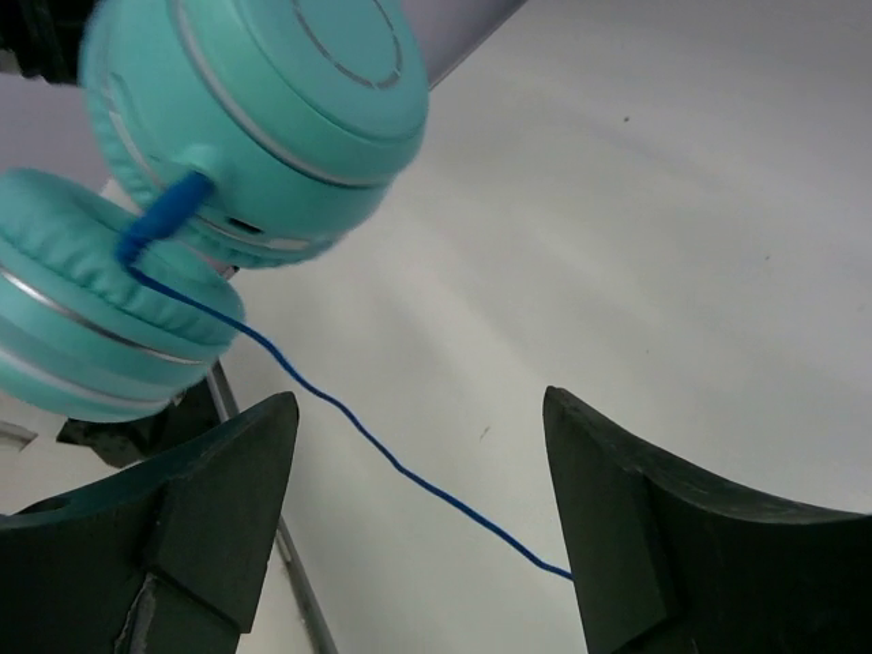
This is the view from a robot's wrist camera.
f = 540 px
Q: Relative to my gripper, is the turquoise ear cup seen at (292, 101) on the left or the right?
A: left
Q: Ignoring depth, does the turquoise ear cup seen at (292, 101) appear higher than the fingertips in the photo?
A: yes
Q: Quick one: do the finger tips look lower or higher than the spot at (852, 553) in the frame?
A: higher
